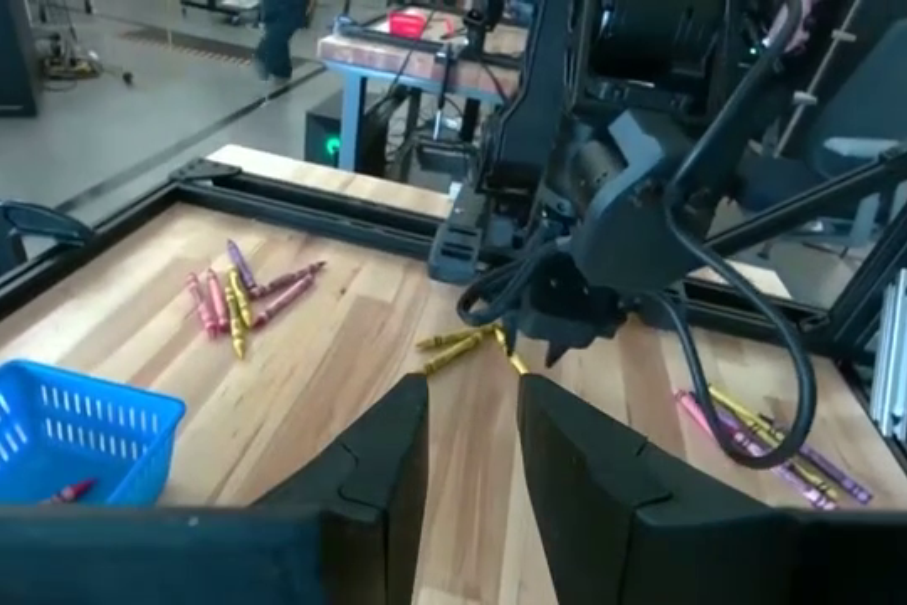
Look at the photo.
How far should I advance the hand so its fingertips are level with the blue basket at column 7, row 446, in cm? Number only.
17.2
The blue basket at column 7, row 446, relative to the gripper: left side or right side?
left
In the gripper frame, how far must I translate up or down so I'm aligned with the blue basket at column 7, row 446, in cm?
down by 12.9
